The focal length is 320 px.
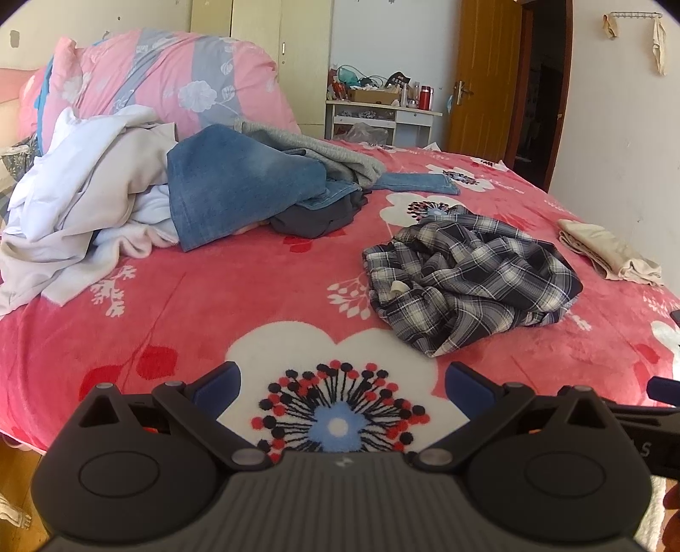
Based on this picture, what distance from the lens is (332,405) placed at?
0.248m

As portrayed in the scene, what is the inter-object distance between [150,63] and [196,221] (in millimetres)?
677

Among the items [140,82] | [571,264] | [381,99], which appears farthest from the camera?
[381,99]

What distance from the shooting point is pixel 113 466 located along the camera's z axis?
0.046m

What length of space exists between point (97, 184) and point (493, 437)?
1.800 ft

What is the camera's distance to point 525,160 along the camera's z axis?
7.871 feet

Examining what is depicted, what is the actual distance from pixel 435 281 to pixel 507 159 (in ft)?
8.818

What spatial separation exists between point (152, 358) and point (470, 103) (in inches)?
100.38

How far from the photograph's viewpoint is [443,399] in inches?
10.05

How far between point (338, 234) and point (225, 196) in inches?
7.78

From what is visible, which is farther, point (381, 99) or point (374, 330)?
point (381, 99)

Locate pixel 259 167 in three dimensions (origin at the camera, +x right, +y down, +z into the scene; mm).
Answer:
(-128, -194, 460)

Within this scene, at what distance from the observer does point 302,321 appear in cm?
33.5

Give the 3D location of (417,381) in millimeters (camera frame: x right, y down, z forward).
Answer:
(68, 81, 271)

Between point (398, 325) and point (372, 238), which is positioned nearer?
point (398, 325)

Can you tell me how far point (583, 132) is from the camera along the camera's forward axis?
134.2cm

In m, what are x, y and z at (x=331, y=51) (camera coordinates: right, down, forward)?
(-0.082, -1.920, 2.016)

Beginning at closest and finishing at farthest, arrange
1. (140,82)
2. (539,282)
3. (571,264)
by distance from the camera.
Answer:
(539,282)
(571,264)
(140,82)

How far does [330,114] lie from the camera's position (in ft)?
6.818

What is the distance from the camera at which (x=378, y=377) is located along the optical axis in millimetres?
275

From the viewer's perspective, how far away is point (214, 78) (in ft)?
2.445

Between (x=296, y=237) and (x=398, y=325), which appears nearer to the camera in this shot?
(x=398, y=325)

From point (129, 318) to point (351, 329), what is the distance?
25.9 cm
